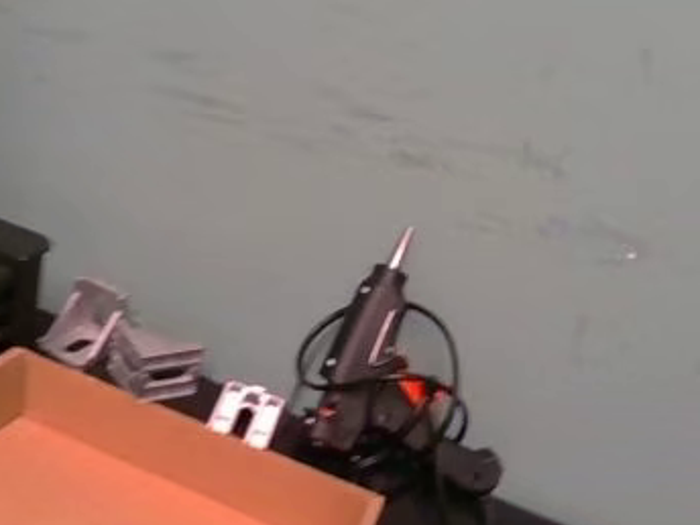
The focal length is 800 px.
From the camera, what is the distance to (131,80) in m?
0.468

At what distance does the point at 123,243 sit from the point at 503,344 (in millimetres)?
239

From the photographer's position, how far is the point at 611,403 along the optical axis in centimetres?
42.7

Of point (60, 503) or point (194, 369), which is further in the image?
point (194, 369)

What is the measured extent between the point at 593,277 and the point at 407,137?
0.119 meters

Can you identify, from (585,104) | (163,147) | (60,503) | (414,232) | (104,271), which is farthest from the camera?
(104,271)

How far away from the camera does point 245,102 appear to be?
44.9 centimetres

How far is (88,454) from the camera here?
39.3cm

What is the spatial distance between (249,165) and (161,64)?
75mm

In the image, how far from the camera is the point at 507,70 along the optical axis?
0.403 metres

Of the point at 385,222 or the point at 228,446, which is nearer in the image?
the point at 228,446

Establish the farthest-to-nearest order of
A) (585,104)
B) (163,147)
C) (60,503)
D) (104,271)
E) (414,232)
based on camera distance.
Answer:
(104,271), (163,147), (414,232), (585,104), (60,503)

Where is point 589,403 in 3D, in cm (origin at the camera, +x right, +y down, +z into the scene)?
(12.9, 7.7, 43.1)

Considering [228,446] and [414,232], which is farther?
[414,232]

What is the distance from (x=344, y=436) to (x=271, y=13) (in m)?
0.223

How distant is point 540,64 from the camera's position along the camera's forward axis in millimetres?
398

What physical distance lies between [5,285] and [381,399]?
19.5cm

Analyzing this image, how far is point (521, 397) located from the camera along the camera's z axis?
44.2 centimetres

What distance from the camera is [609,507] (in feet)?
1.450

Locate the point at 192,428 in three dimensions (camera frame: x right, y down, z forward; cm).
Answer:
(-7.7, 8.0, 38.0)

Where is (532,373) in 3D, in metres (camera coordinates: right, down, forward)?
(0.099, 0.061, 0.437)

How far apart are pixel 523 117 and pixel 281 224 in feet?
0.472

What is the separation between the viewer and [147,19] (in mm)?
456
